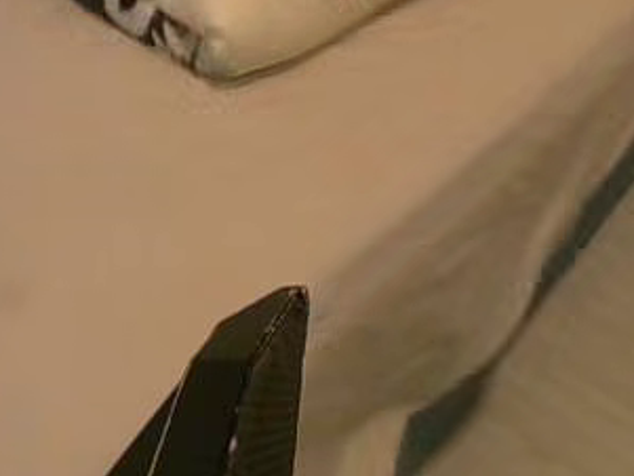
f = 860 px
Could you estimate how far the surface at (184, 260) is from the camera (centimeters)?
around 57.0 cm
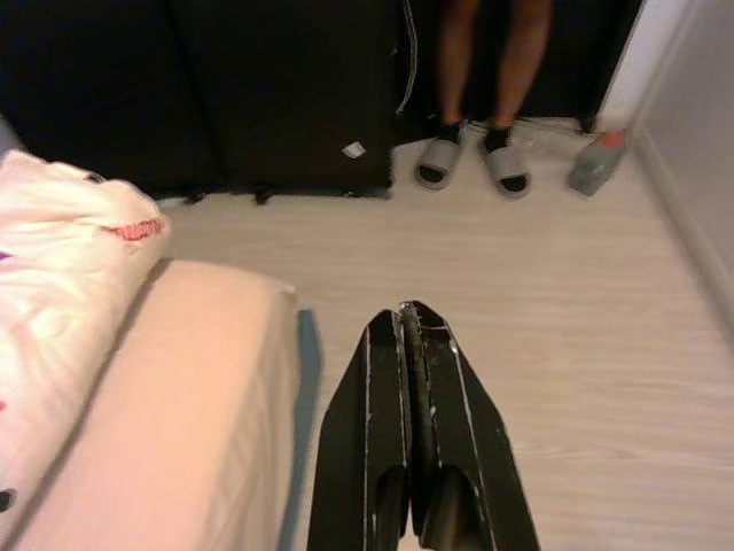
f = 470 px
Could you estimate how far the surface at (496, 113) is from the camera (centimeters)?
around 130.4 cm
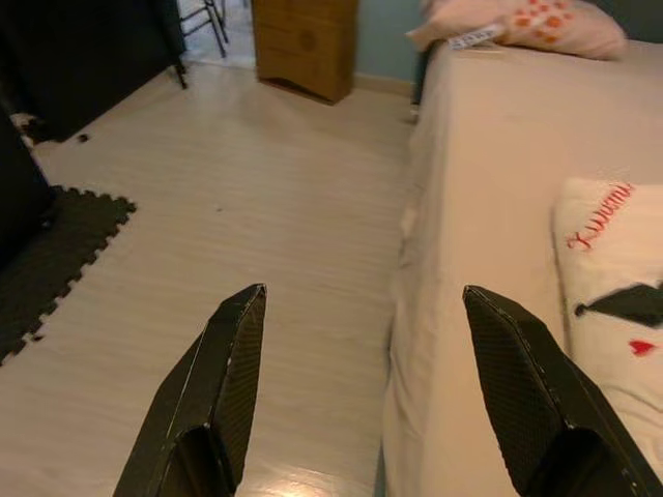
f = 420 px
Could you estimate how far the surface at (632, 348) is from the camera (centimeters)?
around 42.7 cm
